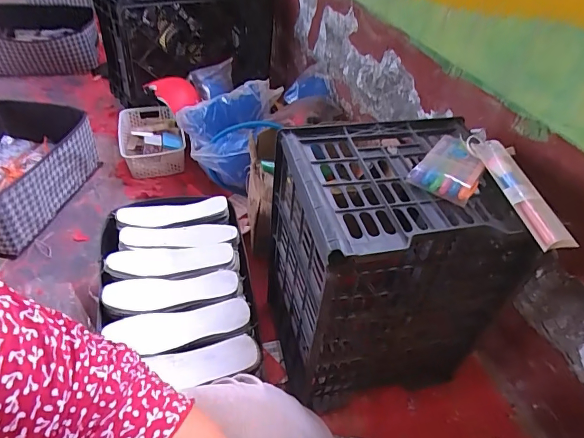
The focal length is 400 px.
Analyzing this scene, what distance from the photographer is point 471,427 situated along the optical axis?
2.588 ft

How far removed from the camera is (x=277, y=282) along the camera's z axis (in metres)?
0.851

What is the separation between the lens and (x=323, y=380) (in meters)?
0.754

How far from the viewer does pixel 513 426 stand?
794 millimetres

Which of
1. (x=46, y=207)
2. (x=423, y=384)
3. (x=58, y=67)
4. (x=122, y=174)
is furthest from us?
(x=58, y=67)

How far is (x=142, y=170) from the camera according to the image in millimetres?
1325

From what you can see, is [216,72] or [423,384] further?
[216,72]

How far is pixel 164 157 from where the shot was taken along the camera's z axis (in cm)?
127.3

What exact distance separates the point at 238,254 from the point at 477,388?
22.56 inches

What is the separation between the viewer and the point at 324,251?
476 millimetres

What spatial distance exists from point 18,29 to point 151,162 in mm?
1618

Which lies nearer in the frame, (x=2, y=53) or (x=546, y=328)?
(x=546, y=328)

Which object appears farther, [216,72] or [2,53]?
[2,53]

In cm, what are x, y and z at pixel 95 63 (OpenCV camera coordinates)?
(-95.5, -75.7, 196.6)

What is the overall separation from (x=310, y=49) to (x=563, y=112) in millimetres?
946

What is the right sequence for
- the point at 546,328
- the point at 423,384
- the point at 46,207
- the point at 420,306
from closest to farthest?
the point at 420,306 → the point at 546,328 → the point at 423,384 → the point at 46,207

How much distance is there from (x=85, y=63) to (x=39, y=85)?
0.769 feet

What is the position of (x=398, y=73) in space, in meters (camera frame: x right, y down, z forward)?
(0.260, -0.357, 0.988)

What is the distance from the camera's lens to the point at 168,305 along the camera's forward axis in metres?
0.727

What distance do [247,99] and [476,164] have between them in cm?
70.1

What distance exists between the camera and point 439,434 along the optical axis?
0.766 m

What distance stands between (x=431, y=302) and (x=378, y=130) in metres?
0.284

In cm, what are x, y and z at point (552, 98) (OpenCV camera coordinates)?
(42.0, -19.4, 65.2)
